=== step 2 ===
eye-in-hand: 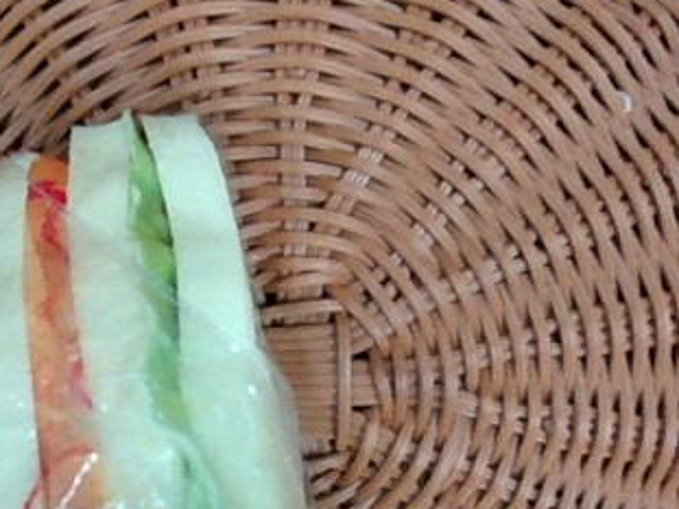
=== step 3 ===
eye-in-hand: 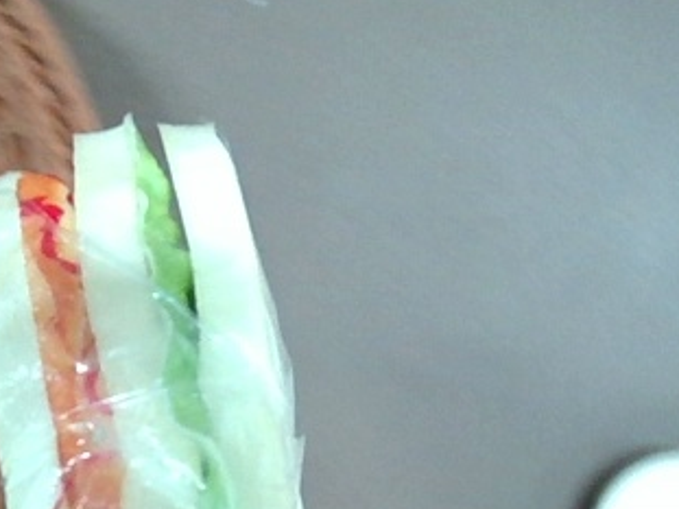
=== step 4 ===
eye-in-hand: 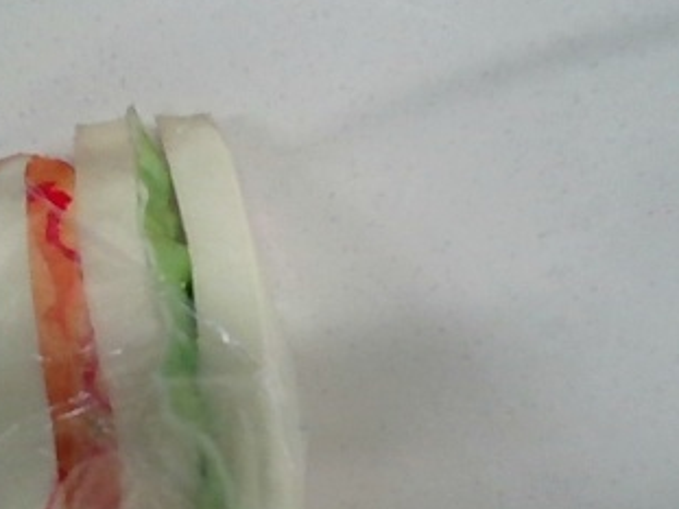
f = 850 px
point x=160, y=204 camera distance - 14 centimetres
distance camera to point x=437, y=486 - 19 centimetres
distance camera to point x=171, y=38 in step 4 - 17 centimetres
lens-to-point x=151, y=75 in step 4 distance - 17 centimetres
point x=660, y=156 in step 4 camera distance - 18 centimetres
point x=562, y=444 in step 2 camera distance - 18 centimetres
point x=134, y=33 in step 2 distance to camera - 18 centimetres
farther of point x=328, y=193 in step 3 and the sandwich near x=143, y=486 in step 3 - point x=328, y=193 in step 3
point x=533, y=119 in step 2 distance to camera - 18 centimetres
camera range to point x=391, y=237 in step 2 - 18 centimetres
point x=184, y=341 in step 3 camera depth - 12 centimetres
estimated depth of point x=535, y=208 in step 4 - 18 centimetres
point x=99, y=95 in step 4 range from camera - 17 centimetres
